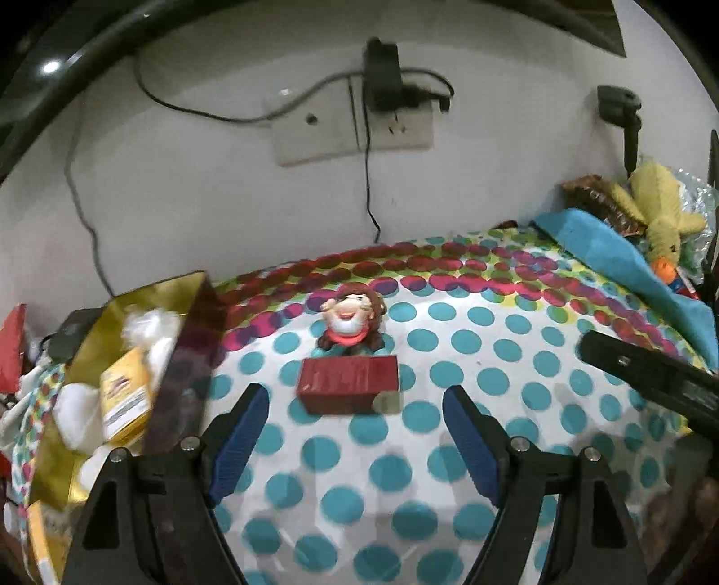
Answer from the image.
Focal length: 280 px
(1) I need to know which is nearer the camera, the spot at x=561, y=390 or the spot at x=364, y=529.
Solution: the spot at x=364, y=529
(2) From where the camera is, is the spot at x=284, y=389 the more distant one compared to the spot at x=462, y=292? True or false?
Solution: false
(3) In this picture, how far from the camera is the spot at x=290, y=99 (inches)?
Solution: 8.3 inches
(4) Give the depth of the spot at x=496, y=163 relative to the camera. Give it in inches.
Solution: 11.2 inches
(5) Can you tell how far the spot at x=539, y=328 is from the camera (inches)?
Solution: 7.9 inches
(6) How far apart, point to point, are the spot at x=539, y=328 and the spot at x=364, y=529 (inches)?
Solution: 8.1 inches
